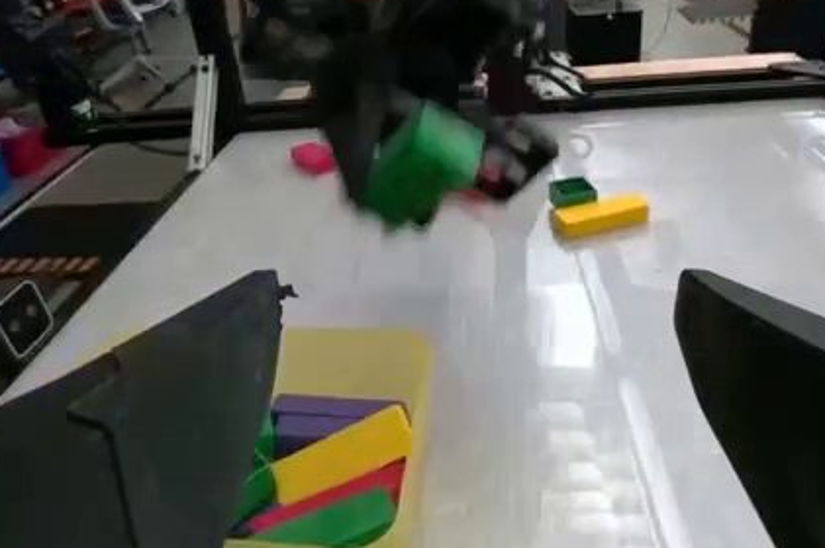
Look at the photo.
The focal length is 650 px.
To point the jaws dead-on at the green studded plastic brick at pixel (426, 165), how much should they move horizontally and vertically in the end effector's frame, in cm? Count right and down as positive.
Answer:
-0.4, 2.7
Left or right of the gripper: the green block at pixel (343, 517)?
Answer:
left
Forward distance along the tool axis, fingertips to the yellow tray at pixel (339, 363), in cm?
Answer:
20.4
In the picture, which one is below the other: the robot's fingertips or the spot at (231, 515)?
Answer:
The spot at (231, 515)
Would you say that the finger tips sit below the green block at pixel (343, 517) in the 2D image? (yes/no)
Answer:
No
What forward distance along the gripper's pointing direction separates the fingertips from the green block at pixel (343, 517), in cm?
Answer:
12.0
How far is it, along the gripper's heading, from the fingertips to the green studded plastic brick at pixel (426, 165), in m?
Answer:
0.166
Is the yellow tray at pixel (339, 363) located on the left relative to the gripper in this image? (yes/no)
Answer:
Yes
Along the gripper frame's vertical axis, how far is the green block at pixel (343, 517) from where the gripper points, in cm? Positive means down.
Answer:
17.5
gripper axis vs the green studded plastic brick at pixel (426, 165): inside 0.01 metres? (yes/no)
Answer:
No
